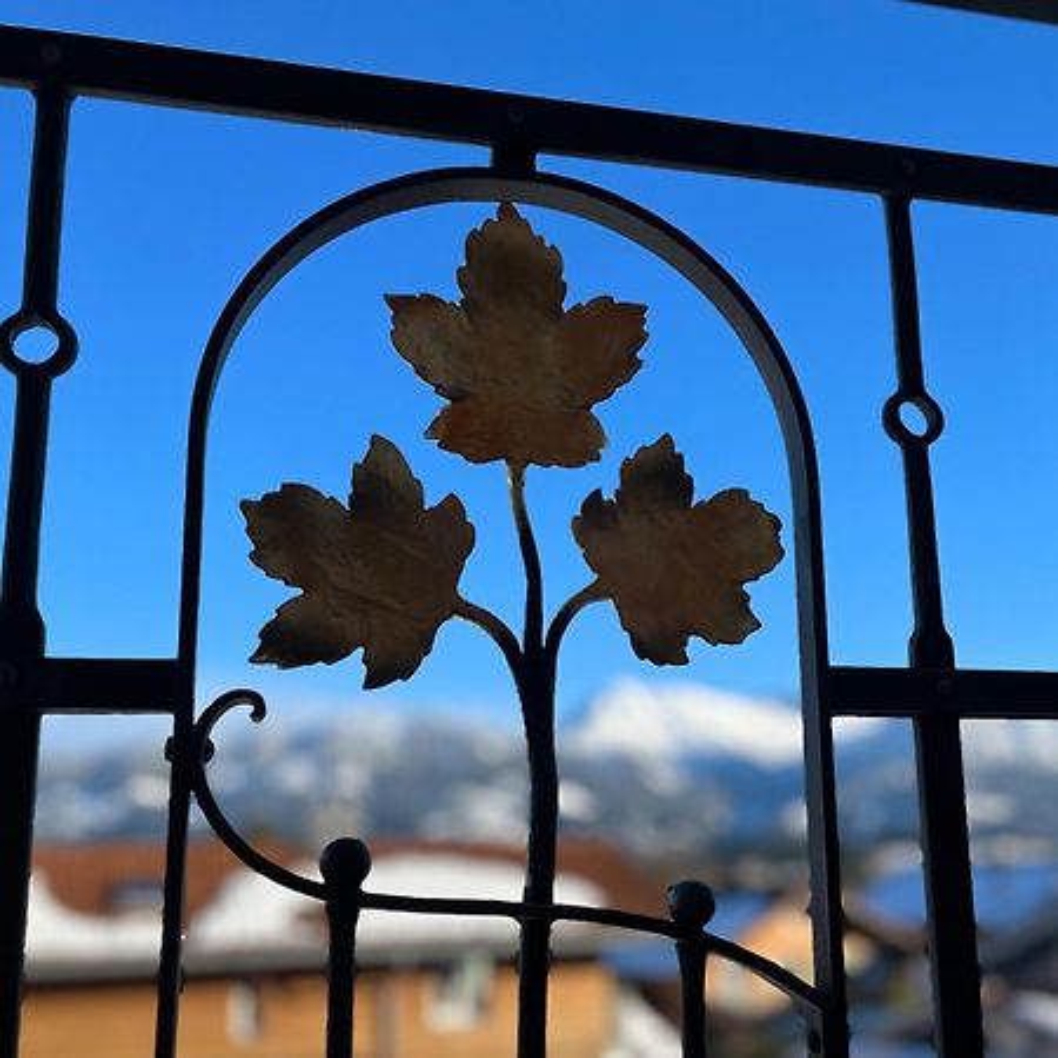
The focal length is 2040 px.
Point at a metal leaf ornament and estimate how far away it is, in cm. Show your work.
Pixel: (518, 351)
Endpoints: (466, 240), (584, 464)
Span in pixels = sqrt((584 - 466)^2 + (464 - 240)^2) = 253 px
True span: about 10.7 cm
Distance from the camera = focal length * true span / span in pixels = 2040 * 10.7 / 253 = 86.3 cm
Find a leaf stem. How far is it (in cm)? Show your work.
Pixel: (530, 563)
Endpoints: (516, 464), (537, 652)
Span in pixels = sqrt((537 - 516)^2 + (652 - 464)^2) = 189 px
True span: about 7.8 cm
Distance from the camera = focal length * true span / span in pixels = 2040 * 7.8 / 189 = 84.2 cm
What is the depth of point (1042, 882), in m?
0.94
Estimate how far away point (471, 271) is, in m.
0.87
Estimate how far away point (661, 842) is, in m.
0.88
